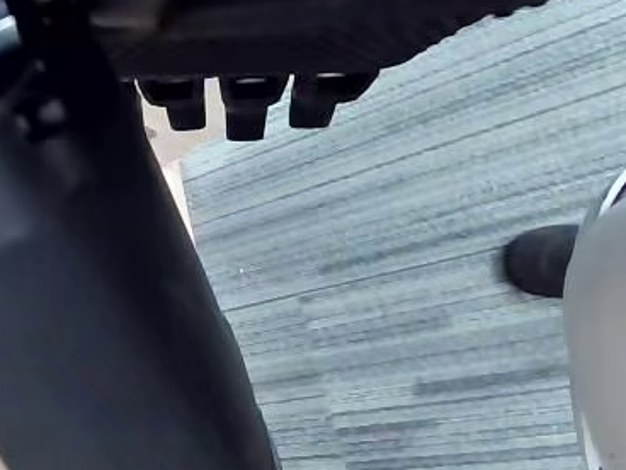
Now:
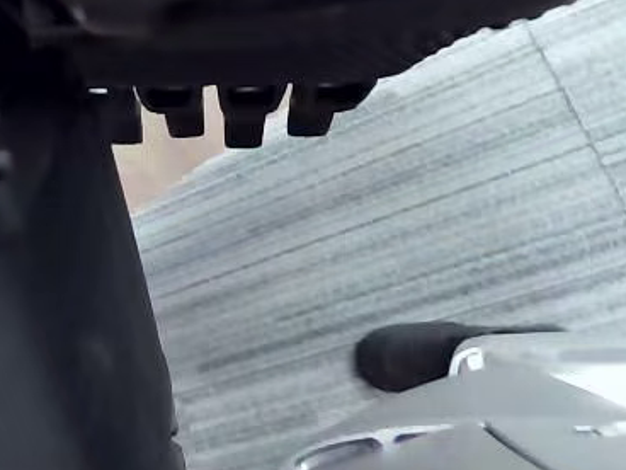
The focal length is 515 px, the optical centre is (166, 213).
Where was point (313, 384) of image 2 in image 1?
[450, 287]
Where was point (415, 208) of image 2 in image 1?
[590, 99]
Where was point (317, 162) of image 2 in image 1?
[471, 50]
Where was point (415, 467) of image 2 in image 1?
out of view
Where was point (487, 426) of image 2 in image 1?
out of view
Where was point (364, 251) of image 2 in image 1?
[522, 147]
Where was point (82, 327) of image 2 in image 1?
on the gripper
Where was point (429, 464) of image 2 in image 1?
out of view
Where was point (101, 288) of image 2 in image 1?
on the gripper
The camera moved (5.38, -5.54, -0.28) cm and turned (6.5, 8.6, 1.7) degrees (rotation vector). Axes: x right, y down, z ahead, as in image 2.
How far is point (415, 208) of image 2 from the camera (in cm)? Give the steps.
Match in image 1: (590, 99)
Lens distortion: small
With the camera's turn undone = (590, 99) rotated by (-6.5, -8.6, -1.7) degrees = (466, 157)
Disparity in x = 466 - 415 = 51 px
Pixels from centre = 466 - 166 = 300 px
Depth = (focal length * move right - pixels from centre * move ahead) / disparity = (515 * 5.38 - 300 * (-0.28)) / 51 = (2770.7 - (-84)) / 51 = 2854.7 / 51 = 56.0 cm
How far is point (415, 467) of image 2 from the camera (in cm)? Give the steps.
Match in image 1: out of view, so can't triangulate
Estimated depth ~ 10.6 cm
